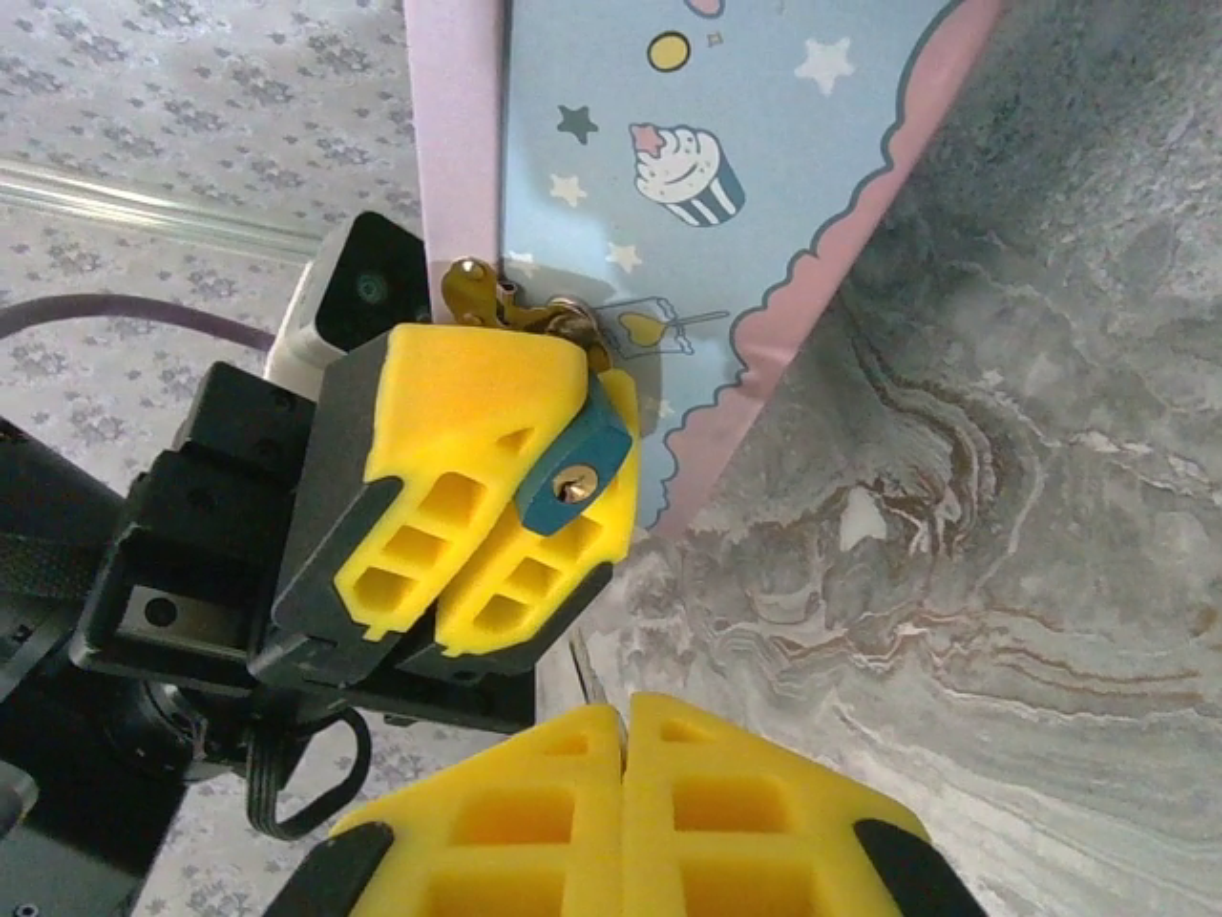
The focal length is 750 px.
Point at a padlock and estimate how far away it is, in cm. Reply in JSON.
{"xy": [596, 436], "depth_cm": 12.0}
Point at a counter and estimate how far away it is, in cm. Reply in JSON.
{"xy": [993, 533], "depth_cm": 16.4}
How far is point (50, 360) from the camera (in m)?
0.702
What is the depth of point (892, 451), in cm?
20.3
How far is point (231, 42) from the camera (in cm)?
58.1
